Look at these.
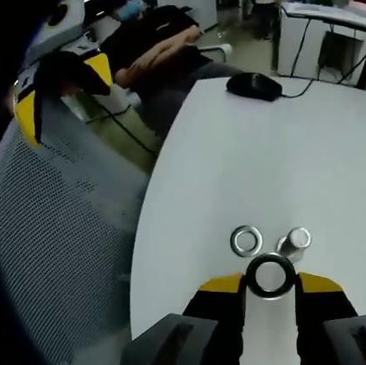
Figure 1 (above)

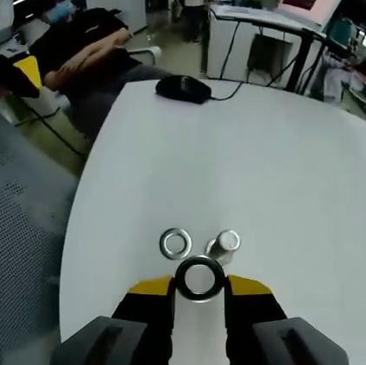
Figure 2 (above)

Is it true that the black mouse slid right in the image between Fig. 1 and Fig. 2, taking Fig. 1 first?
no

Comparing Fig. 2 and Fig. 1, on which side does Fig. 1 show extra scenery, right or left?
left

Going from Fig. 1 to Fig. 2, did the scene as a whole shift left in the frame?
yes

